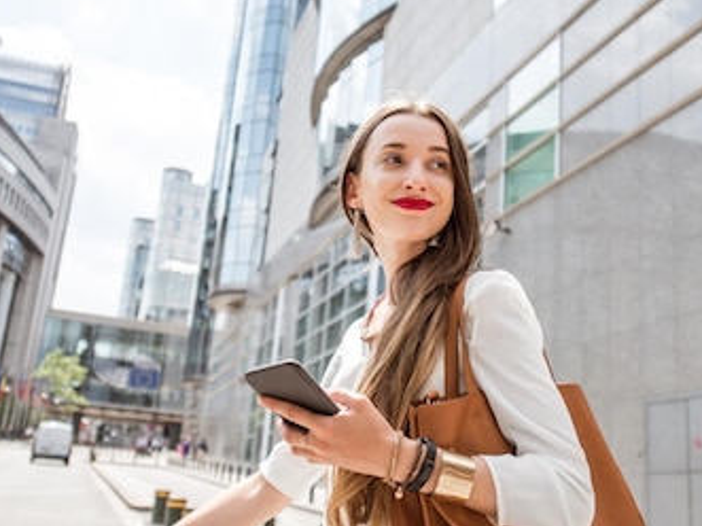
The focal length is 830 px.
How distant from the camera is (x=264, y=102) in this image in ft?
205

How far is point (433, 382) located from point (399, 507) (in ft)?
0.70

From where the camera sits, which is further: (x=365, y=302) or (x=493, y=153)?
(x=365, y=302)

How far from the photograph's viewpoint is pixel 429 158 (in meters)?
1.71

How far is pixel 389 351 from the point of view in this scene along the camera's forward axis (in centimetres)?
145

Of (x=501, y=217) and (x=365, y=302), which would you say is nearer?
(x=501, y=217)

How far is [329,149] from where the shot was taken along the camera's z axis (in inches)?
1450

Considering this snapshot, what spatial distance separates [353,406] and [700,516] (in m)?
12.7

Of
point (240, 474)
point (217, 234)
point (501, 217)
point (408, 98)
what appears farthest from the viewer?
point (217, 234)

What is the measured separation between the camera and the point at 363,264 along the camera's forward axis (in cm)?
2752

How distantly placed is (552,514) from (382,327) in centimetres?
49

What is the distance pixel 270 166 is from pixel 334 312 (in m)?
27.6

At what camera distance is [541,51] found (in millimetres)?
18744

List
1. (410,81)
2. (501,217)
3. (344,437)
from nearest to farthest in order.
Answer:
(344,437) < (501,217) < (410,81)

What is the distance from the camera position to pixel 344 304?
103 feet

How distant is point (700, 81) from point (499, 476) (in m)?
13.8

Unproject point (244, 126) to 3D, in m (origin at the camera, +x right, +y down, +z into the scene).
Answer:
(-8.12, -10.55, 63.49)

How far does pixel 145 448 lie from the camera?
68.2m

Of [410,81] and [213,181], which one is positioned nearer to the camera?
[410,81]

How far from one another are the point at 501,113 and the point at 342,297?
43.3ft

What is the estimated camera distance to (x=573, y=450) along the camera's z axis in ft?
4.22

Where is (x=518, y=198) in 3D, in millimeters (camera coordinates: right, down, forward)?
(3852, -1486, 18805)

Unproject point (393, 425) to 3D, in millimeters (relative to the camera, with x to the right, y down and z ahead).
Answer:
(73, 273, 1400)
